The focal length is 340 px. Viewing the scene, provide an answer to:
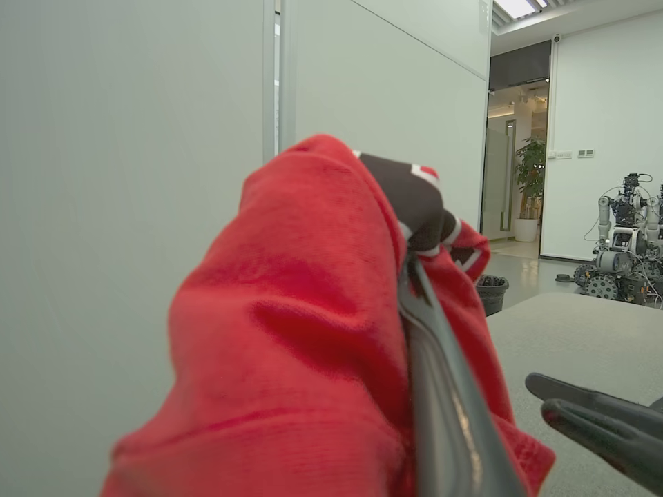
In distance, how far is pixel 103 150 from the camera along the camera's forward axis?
0.599 metres

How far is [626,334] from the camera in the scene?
0.733 meters

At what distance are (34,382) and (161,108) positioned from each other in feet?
1.658

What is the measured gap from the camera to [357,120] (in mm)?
949

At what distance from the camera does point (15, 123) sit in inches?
20.65

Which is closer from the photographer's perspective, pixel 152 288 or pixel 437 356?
pixel 437 356

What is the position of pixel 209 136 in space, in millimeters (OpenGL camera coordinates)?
(-244, 228, -708)

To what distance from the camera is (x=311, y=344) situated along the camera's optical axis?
6.4 cm

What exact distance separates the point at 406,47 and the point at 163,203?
2.894 feet

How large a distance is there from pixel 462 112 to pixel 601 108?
3.232 metres

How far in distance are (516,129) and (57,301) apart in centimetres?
500.4

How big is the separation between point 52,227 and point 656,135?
440.7 centimetres

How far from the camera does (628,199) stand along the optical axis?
2203 mm

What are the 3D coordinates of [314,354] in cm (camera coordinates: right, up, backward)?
(-0.3, -2.0, -6.4)

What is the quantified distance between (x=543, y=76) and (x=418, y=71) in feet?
12.585

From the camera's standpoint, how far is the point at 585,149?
3.389 m

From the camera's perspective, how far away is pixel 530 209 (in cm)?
418.8

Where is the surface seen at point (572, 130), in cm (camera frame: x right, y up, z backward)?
(275.7, 136.5, -350.0)

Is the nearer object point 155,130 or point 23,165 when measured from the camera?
point 23,165

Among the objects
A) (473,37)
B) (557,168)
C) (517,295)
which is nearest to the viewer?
(473,37)

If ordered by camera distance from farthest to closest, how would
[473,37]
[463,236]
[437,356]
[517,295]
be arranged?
[517,295] → [473,37] → [463,236] → [437,356]

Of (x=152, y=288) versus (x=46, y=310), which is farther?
(x=152, y=288)

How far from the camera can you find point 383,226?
0.251 feet
